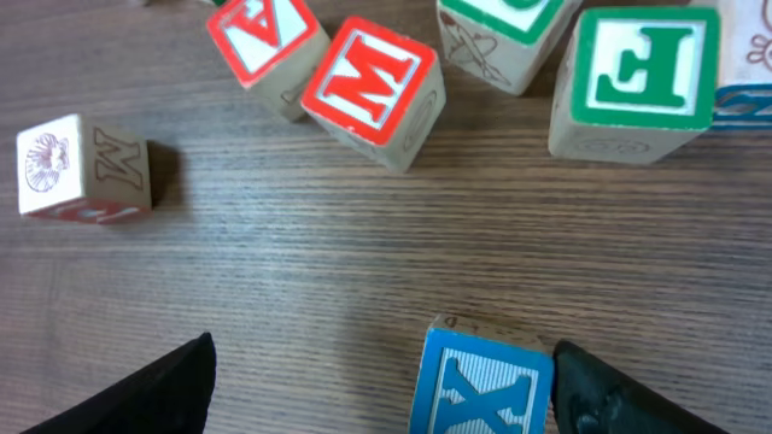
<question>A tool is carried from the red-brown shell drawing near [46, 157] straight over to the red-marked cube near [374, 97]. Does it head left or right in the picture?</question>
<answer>right</answer>
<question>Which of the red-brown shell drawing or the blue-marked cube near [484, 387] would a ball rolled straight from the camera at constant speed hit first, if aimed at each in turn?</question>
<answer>the blue-marked cube</answer>
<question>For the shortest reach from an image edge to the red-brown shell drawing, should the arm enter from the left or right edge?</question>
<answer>left</answer>
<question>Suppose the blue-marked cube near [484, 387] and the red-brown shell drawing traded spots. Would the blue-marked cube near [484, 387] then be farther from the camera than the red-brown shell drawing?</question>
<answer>yes</answer>
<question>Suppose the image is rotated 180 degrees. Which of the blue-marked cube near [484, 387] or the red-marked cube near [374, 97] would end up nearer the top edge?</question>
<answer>the blue-marked cube</answer>
